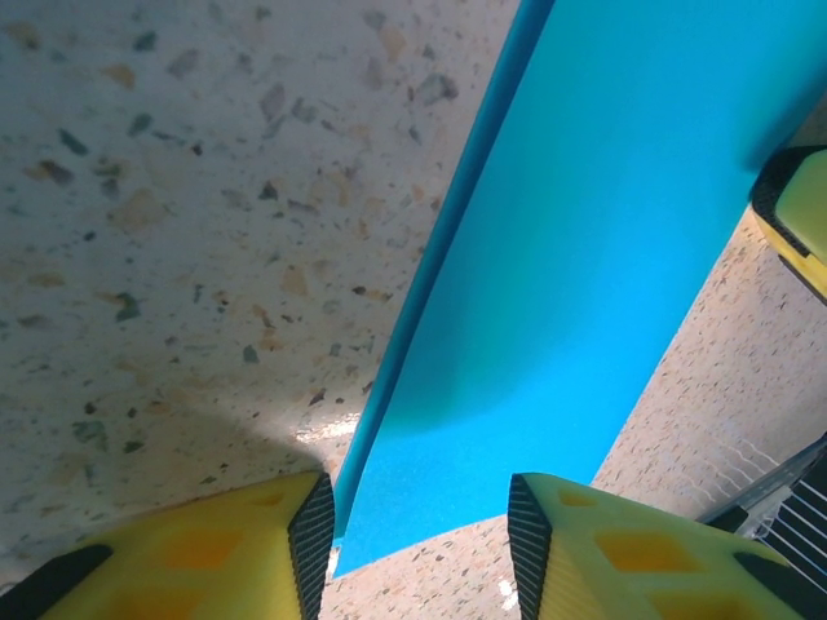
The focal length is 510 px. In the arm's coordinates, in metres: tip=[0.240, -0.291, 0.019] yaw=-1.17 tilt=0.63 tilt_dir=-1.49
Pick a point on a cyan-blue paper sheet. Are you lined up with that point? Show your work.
Cyan-blue paper sheet: at (648, 115)
Going straight down, the gripper lands at: (392, 457)
Offset right in the image: about 0.054 m
Offset up in the image: about 0.056 m
Image right, in the arm's axes = (cos(yaw), sin(yaw)) = (cos(-1.17), sin(-1.17)) = (0.390, -0.921)
Image up, in the arm's axes = (-sin(yaw), cos(yaw)) = (0.921, 0.390)
Move = offset right * image right + offset up * image up = 0.054 * (0.390, -0.921) + 0.056 * (0.921, 0.390) = (0.073, -0.028) m
Goal = tip + move = (0.240, -0.291) + (0.073, -0.028) = (0.313, -0.319) m
Distance to move = sqrt(0.073^2 + (-0.028)^2) = 0.078 m
Lined up (within 0.02 m)? 0.078 >= 0.02, so no
